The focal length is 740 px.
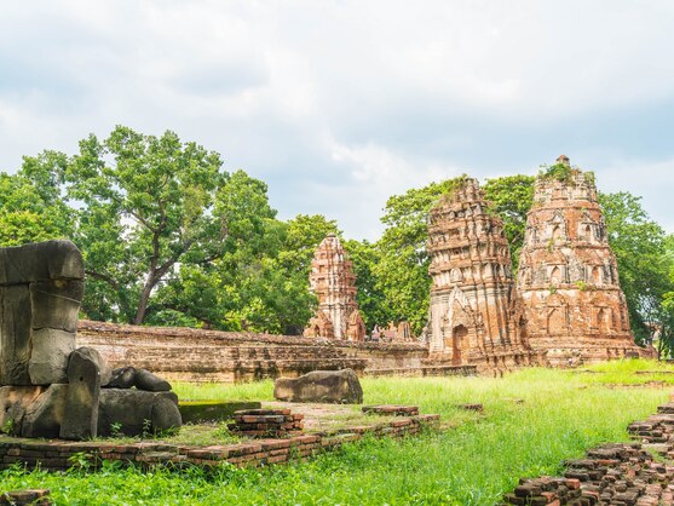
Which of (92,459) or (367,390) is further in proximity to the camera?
(367,390)

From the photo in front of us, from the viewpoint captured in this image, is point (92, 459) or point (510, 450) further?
point (510, 450)

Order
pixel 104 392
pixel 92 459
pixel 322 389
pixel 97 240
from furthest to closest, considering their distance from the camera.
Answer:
pixel 97 240 → pixel 322 389 → pixel 104 392 → pixel 92 459

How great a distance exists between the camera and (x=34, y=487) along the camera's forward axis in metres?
5.17

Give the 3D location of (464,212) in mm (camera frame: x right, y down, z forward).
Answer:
(4671, -1490, 27035)

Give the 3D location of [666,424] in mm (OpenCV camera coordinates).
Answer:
(4561, 2373, 10184)

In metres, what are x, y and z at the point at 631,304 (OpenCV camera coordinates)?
(17.49, 3.06, 43.71)

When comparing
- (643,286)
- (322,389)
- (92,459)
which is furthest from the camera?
(643,286)

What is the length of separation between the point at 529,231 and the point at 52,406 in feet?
105

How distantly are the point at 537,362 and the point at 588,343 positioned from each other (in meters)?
9.26

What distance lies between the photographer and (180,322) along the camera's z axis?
26358 millimetres

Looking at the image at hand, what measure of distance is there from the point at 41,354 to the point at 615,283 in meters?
33.2

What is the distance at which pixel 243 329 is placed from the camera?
1203 inches

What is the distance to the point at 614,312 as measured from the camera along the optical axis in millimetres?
35436

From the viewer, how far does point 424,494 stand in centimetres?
516

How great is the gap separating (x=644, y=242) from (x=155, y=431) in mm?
40756

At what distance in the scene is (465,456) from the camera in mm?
6931

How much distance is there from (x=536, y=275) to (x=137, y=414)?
31.1 m

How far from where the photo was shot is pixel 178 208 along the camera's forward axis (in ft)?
77.2

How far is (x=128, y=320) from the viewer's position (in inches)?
952

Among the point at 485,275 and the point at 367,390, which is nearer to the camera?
the point at 367,390

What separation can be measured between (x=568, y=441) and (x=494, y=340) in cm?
1792

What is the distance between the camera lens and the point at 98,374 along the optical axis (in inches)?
276
